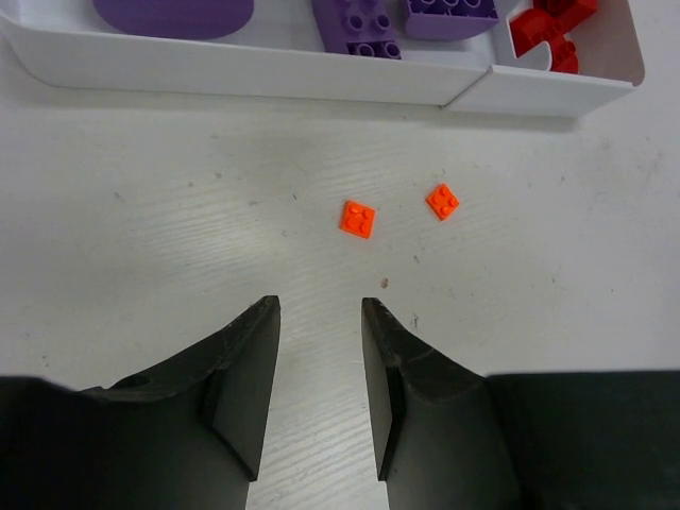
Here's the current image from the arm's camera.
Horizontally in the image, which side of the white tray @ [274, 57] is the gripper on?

right

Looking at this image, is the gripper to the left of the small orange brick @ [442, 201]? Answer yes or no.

yes

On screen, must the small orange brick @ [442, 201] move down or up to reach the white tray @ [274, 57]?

up

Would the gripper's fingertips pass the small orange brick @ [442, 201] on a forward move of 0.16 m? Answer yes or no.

yes

